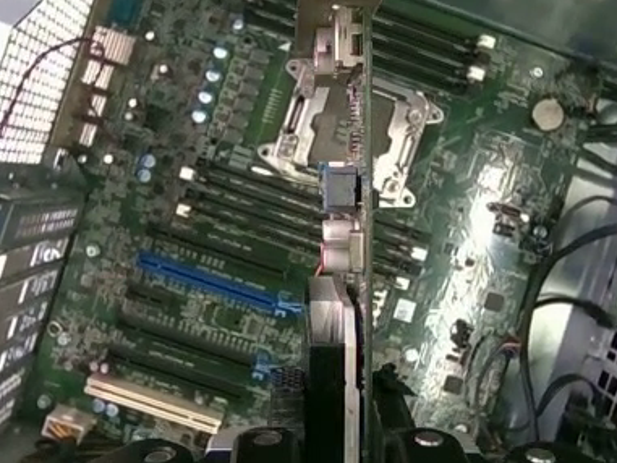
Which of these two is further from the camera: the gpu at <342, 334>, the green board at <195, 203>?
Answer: The green board
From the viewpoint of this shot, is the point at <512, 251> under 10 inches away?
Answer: No
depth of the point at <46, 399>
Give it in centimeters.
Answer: Roughly 40.5 centimeters
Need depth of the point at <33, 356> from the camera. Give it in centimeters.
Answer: Roughly 40.0 centimeters
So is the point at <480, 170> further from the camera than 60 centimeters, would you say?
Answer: No
